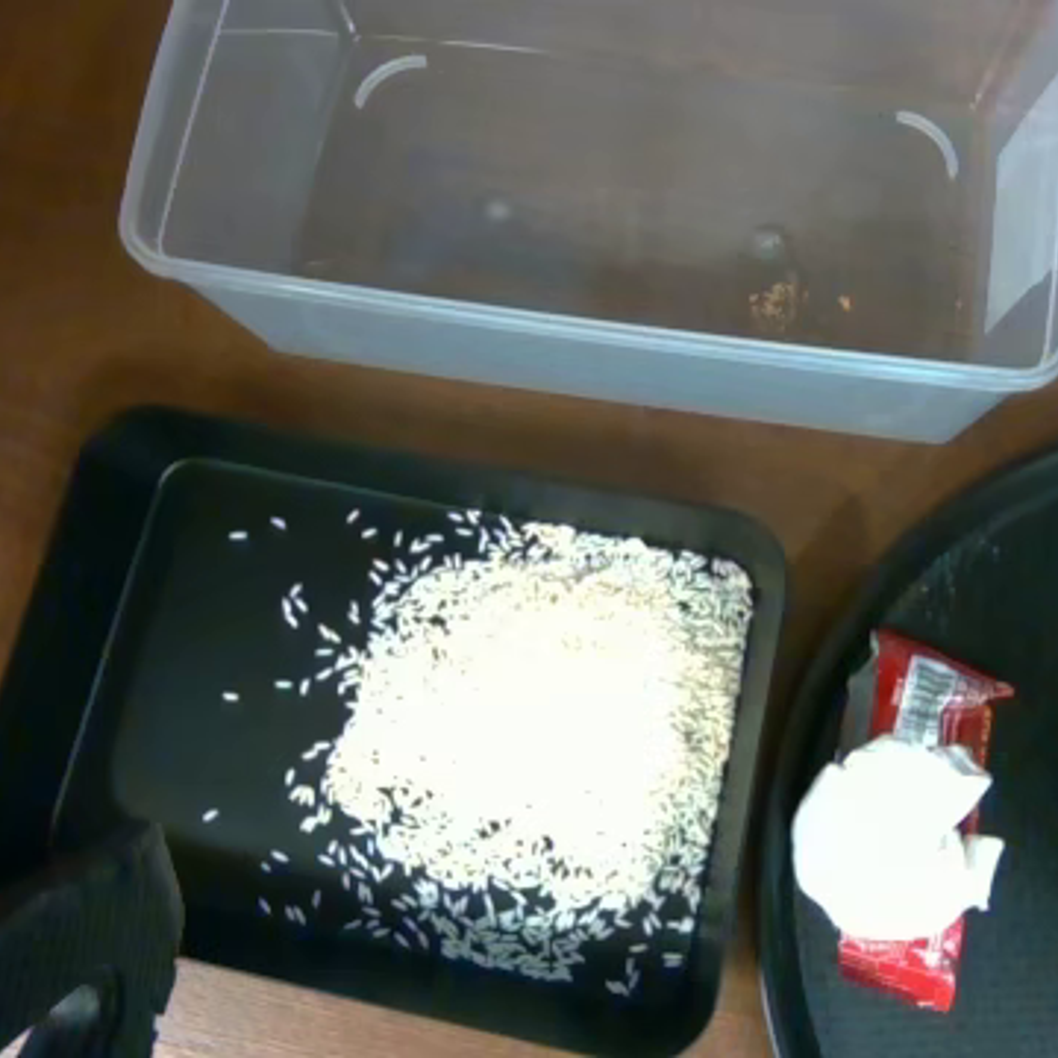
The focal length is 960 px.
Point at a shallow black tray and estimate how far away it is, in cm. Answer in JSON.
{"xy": [119, 739], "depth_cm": 37.3}
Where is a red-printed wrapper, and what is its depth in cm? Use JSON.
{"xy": [921, 695], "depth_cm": 32.8}
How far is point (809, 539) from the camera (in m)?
0.384
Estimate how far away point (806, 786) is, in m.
0.347
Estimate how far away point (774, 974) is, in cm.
33.0
